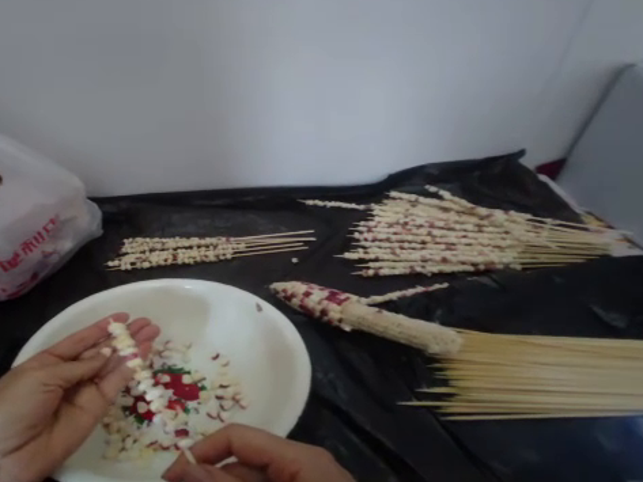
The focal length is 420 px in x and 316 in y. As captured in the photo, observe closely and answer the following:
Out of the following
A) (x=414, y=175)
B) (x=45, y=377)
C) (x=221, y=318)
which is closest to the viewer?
(x=45, y=377)

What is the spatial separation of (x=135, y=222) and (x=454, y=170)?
47.8cm

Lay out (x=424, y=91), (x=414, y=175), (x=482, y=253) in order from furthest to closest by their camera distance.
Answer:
1. (x=414, y=175)
2. (x=424, y=91)
3. (x=482, y=253)

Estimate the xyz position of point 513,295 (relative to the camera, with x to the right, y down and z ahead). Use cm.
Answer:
(16.7, 6.6, 45.9)

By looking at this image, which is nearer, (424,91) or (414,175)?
(424,91)

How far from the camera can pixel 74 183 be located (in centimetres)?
42.2

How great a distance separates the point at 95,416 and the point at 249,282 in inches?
10.27

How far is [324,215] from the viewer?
60.8 centimetres

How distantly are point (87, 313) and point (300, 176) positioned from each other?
42.6cm

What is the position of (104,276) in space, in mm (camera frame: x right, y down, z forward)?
(-256, 57, 459)

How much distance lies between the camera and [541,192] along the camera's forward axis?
65.8cm

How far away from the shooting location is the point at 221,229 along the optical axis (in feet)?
1.807

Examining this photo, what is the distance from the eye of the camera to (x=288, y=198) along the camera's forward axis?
648 millimetres

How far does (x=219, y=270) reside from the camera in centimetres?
48.5

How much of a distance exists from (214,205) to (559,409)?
0.462 metres

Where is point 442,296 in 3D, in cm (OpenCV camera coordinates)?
(10.6, 7.0, 45.1)

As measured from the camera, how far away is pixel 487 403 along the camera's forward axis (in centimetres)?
36.3

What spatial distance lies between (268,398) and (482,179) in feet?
1.739

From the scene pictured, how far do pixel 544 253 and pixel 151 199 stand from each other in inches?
19.75

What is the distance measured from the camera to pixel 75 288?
0.439 meters

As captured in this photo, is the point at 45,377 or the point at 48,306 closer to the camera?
the point at 45,377

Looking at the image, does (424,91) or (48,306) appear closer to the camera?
(48,306)

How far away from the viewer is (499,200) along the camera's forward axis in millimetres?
685
